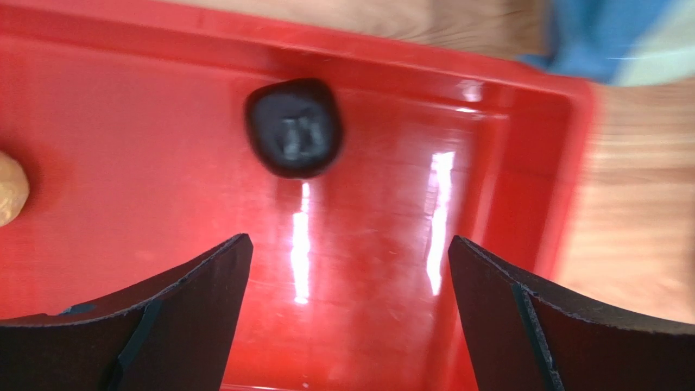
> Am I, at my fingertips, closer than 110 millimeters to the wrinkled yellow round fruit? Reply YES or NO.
NO
